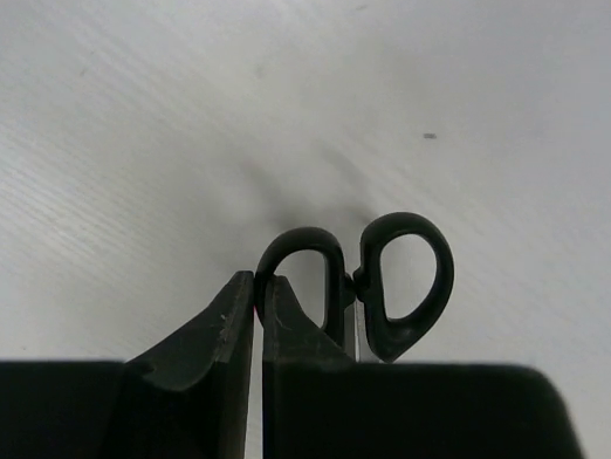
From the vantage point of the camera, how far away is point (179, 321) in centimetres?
18.0

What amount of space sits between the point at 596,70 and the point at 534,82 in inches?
0.96

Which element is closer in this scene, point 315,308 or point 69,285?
point 69,285

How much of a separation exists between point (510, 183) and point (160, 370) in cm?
15.9

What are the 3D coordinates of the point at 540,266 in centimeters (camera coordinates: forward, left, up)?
(20.2, -10.1, -1.6)

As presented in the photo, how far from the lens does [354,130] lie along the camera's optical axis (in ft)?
0.541

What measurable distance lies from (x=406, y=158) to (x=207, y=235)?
79mm

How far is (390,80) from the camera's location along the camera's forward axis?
0.161 meters

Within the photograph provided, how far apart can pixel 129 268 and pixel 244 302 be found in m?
0.074

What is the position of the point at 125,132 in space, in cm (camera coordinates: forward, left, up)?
(15.0, 6.1, 3.3)

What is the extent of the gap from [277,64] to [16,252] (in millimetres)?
114

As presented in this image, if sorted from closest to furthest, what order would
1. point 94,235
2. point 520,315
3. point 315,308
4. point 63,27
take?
point 63,27 < point 94,235 < point 315,308 < point 520,315

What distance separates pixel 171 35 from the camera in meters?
0.143

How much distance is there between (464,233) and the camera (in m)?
0.189

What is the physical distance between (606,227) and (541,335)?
0.055 meters

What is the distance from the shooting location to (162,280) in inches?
6.76

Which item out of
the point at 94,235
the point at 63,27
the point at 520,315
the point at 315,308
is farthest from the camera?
the point at 520,315

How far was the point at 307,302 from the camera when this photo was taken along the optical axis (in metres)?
0.185

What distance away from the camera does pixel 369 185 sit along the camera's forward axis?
17.4 cm

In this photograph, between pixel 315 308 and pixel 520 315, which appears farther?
pixel 520 315

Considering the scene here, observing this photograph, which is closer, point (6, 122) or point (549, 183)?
point (6, 122)

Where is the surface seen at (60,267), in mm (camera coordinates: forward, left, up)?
(162, 90, -14)

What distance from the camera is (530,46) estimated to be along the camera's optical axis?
16.6 cm
